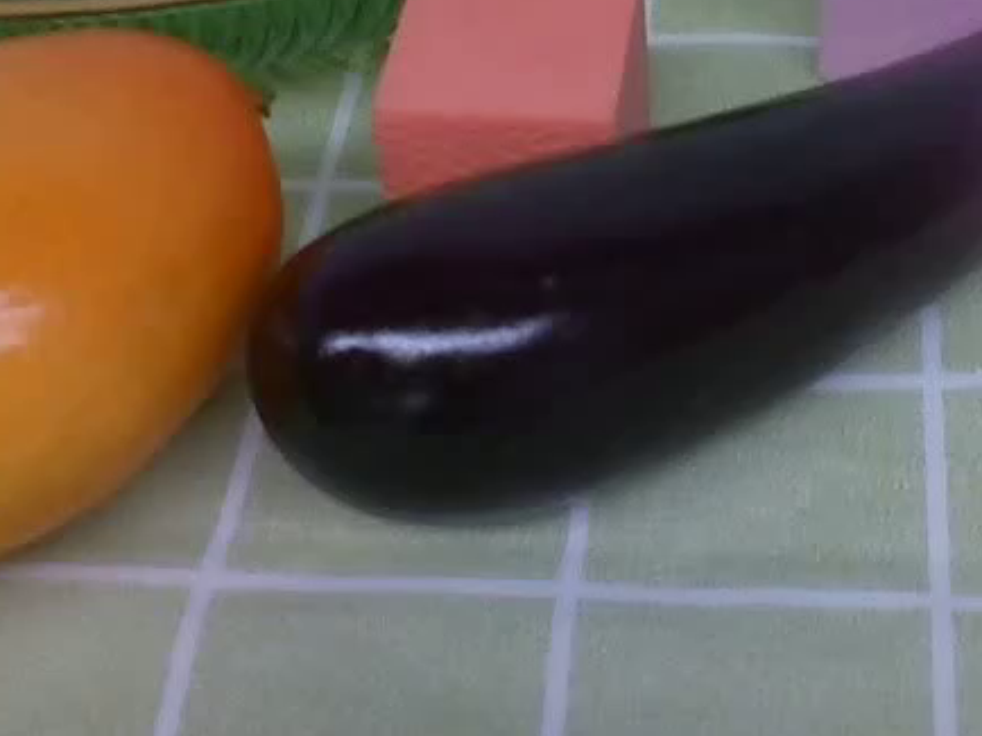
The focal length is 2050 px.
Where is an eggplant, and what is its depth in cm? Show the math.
Location: (562, 309)
Edge pixels: (713, 116), (802, 385)
Span in pixels = sqrt((802 - 713)**2 + (385 - 116)**2) = 283 px
True span ~ 3.7 cm
Distance from the camera = focal length * true span / span in pixels = 2050 * 3.7 / 283 = 26.8 cm
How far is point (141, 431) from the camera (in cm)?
25.2
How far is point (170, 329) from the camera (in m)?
0.25
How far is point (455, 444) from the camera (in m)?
0.25
